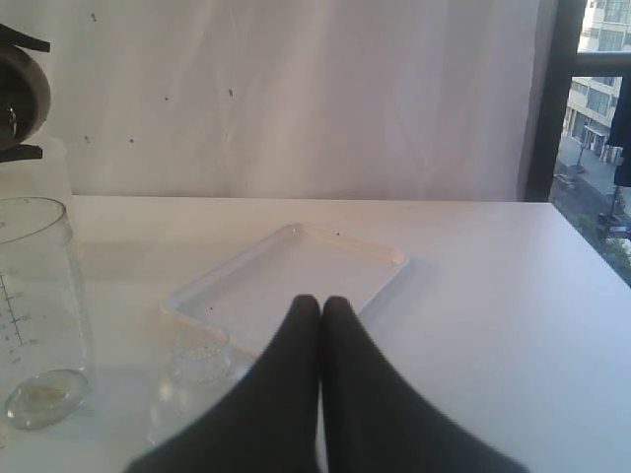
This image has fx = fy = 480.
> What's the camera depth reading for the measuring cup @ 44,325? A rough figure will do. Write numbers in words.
Thirty-four centimetres.
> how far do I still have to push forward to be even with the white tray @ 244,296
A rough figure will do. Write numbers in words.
Thirty-five centimetres.
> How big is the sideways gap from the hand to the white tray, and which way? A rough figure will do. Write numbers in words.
Left by seven centimetres.
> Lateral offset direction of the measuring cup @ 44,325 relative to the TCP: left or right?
Left.
